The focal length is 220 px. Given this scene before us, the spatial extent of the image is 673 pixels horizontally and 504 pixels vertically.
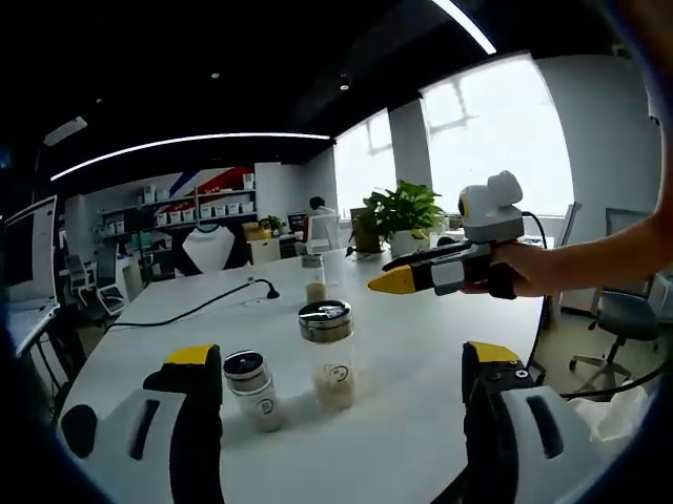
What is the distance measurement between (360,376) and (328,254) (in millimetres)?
998

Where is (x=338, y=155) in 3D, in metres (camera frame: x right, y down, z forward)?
(-0.113, -1.908, 4.224)

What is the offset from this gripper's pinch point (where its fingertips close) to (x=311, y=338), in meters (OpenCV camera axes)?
(-0.027, 0.033, 0.069)

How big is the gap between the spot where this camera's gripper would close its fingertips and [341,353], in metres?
0.09

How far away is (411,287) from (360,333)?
0.676ft

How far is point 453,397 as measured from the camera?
190 millimetres

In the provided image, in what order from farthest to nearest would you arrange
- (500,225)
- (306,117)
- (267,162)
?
(267,162)
(306,117)
(500,225)

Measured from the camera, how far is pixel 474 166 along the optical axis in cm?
203.3

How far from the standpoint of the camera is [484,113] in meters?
1.73

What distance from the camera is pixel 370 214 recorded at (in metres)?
1.08

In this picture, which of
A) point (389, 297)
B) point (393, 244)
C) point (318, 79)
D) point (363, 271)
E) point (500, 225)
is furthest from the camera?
point (318, 79)

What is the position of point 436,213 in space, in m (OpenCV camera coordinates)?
(0.430, -0.166, 0.948)

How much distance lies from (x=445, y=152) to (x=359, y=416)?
2.80 meters

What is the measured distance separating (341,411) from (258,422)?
9.3 centimetres

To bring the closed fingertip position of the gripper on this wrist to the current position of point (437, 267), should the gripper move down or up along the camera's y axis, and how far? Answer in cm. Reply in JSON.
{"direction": "up", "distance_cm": 3.4}

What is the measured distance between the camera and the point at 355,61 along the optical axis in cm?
189.5

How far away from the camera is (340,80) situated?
2.17 meters

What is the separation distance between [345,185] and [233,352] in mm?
4103

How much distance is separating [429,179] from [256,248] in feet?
7.82

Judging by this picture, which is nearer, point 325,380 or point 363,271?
point 325,380

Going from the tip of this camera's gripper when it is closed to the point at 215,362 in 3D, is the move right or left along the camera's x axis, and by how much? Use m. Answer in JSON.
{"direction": "left", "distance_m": 0.068}

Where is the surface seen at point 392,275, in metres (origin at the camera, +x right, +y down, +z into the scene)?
(0.050, 0.026, 0.219)

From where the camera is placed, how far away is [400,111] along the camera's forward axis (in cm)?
264.1

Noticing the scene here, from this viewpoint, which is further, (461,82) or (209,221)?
(209,221)

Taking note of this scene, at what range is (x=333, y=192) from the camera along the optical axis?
176.91 inches

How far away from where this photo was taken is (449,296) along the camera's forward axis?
49.1 cm

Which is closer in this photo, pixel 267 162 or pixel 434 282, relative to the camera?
pixel 434 282
